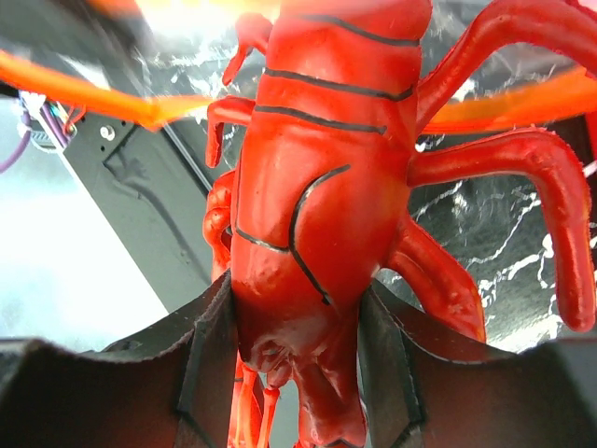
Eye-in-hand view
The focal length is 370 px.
How far apart, point to point, are point (308, 55) and point (251, 194)? Answer in millimeters. A rough figure will do.
Answer:
Around 38 mm.
How far apart, point to point, are point (201, 196) and point (117, 329)? Answer in millimeters. A rough figure will do.
Answer:
Around 204 mm.
How far apart, point to point, are point (573, 219) and point (145, 211)? Answer in millimeters. A rough figure will do.
Answer:
Around 380 mm.
Ranking point (42, 32) and point (145, 211) by distance from the camera, which comes out farther?
Answer:
Point (145, 211).
Which is at a greater distance from the camera, point (201, 196) or point (308, 55)?
Answer:
I think point (201, 196).
Tell me how far into the scene point (251, 194) sits, measured from the camera. Answer in millimeters. A rough figure will do.
Answer:
The camera is 101 mm from point (251, 194).
